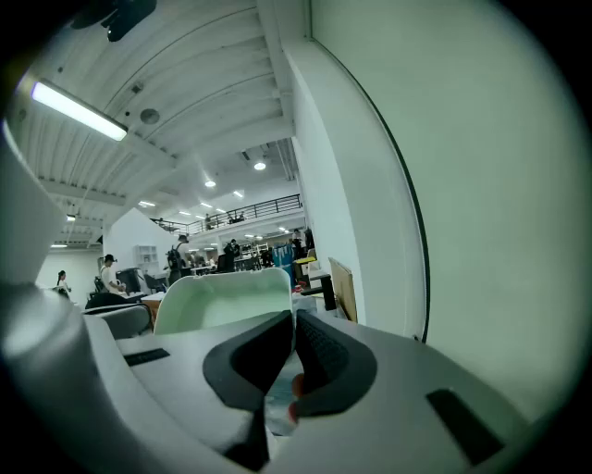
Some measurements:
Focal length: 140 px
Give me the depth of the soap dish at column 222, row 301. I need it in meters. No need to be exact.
Somewhere near 0.13 m.
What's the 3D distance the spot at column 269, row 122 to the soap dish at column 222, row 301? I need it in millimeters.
Around 2414 mm, point to point.
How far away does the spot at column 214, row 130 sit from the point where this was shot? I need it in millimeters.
1608 mm or so.
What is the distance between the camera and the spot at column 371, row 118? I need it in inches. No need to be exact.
The depth is 17 in.
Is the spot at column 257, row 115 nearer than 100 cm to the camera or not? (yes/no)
no
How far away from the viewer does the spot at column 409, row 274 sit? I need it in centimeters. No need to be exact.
39 cm, roughly.
